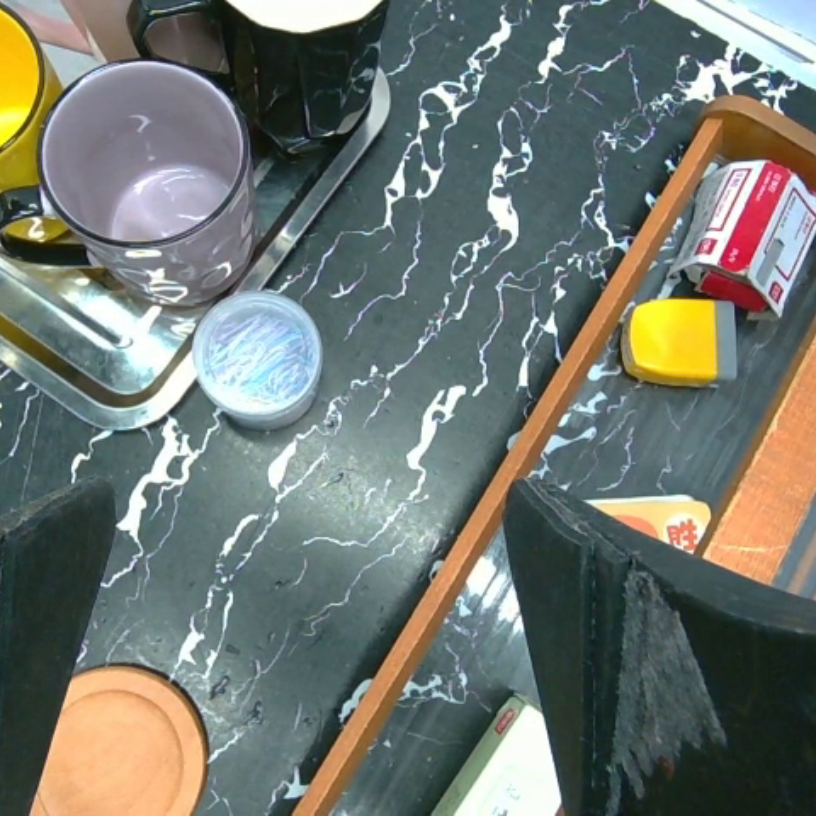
### If you edit the photo so the black cup and the purple-grey mug trade places, would the black cup then be on the right or left of the purple-grey mug?
Left

### If the photo were rotated 90 degrees counterclockwise, would the purple-grey mug appear below or above the black cup?
Below

